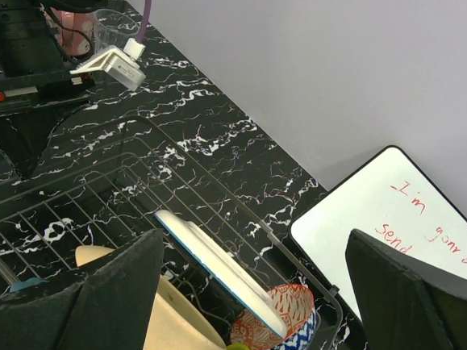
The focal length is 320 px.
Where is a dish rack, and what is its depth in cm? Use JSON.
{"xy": [100, 183], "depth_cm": 49.0}
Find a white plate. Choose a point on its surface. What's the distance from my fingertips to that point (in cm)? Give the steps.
Where the fingertips would meet: pixel (252, 235), depth ≈ 14.9 cm
White plate: pixel (250, 293), depth ≈ 28.5 cm
Forward = object depth − fingertip depth = 28.5 − 14.9 = 13.6 cm
Right of the fingertips ≈ -0.4 cm
Down from the fingertips ≈ 7.0 cm
Total distance = √(forward² + right² + down²) = √(13.6² + (-0.4)² + 7.0²) = 15.3 cm
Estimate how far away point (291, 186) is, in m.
0.718
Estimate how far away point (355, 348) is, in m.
0.531
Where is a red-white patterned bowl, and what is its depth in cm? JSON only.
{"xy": [293, 299], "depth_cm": 42.5}
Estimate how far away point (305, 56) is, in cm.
66.6
